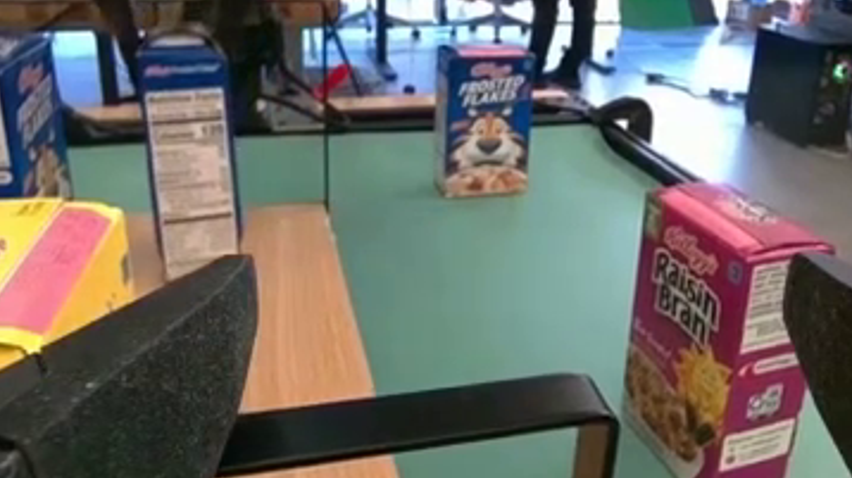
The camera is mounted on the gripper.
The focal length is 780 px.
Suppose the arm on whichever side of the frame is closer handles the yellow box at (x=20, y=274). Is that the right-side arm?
no
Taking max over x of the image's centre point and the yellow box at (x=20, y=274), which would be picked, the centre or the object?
the centre
